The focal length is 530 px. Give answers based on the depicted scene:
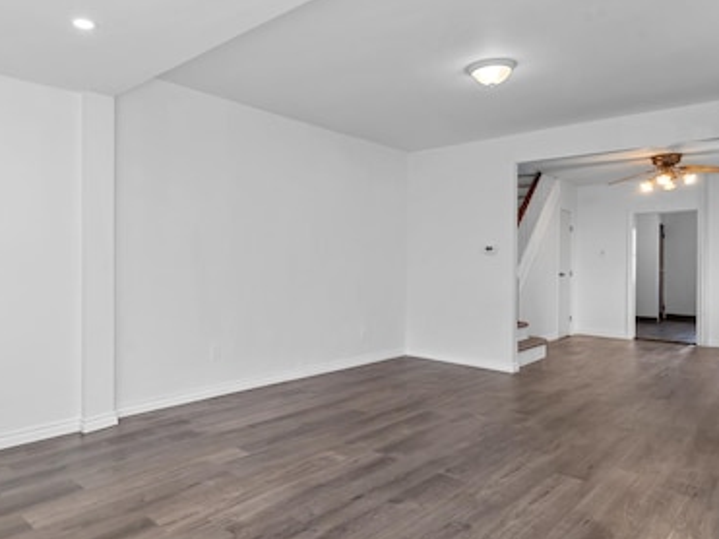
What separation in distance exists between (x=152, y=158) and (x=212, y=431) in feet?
7.07

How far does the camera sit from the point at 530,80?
4177 mm

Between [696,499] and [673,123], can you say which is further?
[673,123]

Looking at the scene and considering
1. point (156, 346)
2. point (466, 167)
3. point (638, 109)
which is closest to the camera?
point (156, 346)

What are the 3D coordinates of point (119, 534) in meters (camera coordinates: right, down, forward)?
(-1.09, 1.19, 2.31)

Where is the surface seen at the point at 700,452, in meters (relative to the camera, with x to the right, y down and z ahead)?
(2.12, 1.15, 3.80)

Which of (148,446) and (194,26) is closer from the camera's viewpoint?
(194,26)

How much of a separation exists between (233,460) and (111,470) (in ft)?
2.34

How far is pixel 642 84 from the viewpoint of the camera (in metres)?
4.38

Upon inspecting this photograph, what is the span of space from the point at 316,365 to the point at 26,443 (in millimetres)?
2907

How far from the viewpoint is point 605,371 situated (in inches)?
250

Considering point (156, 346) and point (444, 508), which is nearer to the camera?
point (444, 508)

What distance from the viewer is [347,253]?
19.7 ft

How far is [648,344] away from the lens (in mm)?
8432

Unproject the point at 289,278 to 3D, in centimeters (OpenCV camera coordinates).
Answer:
(-73, 8, 528)

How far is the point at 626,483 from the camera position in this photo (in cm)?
322

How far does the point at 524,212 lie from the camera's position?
285 inches

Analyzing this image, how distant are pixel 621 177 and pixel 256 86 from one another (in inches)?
241

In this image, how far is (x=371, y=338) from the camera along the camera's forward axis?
6.35 m

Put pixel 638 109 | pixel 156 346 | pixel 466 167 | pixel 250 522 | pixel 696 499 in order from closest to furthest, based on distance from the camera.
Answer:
pixel 250 522 → pixel 696 499 → pixel 156 346 → pixel 638 109 → pixel 466 167

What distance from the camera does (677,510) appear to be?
2914mm

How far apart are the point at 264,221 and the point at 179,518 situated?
3.00 metres

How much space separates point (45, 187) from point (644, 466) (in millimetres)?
4183
